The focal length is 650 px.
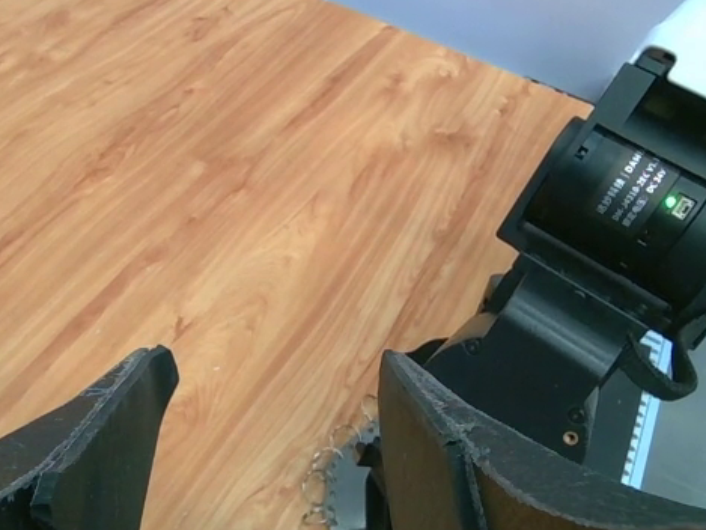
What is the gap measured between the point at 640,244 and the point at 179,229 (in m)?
0.389

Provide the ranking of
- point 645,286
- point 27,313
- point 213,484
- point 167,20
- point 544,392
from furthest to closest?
point 167,20 > point 27,313 > point 213,484 > point 645,286 > point 544,392

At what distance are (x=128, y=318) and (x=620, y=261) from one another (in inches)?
13.87

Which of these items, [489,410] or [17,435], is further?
[489,410]

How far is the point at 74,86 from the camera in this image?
2.076 feet

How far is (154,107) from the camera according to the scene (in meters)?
0.635

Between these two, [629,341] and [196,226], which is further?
[196,226]

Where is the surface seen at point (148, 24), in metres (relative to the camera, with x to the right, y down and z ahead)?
(-0.235, -0.275, 0.727)

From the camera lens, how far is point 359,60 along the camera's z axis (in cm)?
75.1

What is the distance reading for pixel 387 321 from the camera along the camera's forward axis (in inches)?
20.48

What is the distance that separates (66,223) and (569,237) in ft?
1.371

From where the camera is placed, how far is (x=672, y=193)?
0.236 meters

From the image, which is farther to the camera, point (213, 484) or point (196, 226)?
point (196, 226)

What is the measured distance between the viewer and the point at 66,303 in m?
0.471

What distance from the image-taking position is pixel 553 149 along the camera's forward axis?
254mm

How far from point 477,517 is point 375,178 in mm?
559

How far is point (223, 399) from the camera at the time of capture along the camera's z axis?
0.447 m

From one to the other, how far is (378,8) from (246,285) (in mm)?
527

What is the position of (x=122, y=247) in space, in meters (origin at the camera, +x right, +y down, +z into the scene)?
(-0.189, -0.014, 0.514)

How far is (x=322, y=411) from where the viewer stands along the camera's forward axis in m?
0.457

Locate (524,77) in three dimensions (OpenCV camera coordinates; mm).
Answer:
(195, -217, 788)

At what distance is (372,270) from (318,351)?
0.097 meters

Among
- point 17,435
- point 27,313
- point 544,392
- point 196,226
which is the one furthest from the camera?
point 196,226
